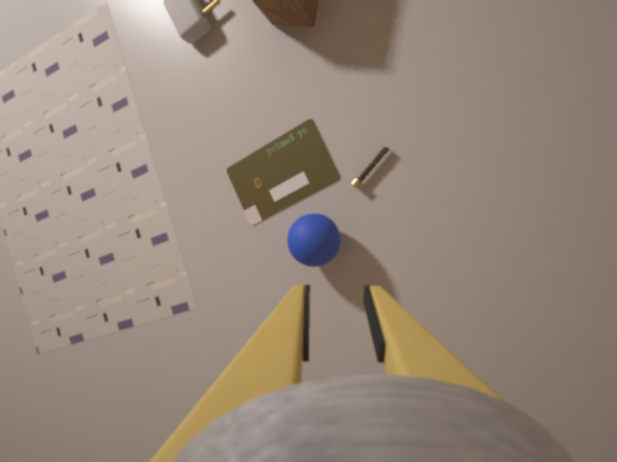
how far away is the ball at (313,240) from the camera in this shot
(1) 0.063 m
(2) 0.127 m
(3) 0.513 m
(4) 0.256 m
(4) 0.256 m
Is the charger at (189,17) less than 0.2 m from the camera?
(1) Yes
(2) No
(2) No
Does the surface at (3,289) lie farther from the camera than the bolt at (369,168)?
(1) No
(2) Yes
(2) Yes
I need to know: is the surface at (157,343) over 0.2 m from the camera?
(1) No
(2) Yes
(2) Yes
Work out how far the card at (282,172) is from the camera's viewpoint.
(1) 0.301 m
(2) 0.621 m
(1) 0.301 m
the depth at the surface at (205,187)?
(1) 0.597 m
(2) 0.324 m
(2) 0.324 m
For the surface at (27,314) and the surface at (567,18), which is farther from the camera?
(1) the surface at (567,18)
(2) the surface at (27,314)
(2) the surface at (27,314)
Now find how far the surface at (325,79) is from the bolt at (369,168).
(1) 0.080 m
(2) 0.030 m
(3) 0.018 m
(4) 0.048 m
(1) 0.080 m
